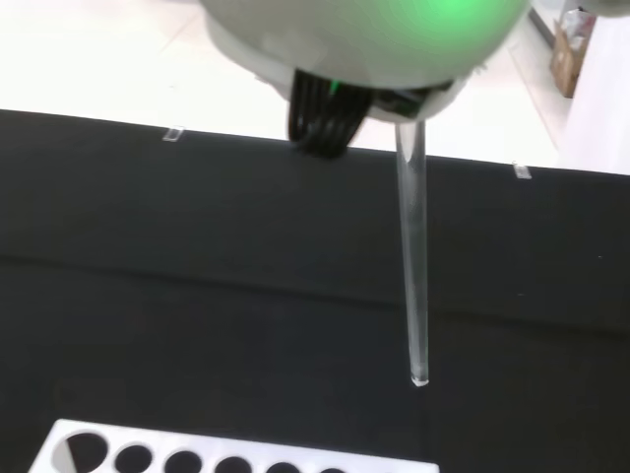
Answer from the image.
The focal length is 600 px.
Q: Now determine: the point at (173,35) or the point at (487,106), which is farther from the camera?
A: The point at (173,35).
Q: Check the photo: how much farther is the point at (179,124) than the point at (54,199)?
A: 1.610 m.
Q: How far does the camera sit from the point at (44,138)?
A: 0.843 m.
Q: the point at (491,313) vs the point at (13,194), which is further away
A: The point at (13,194).
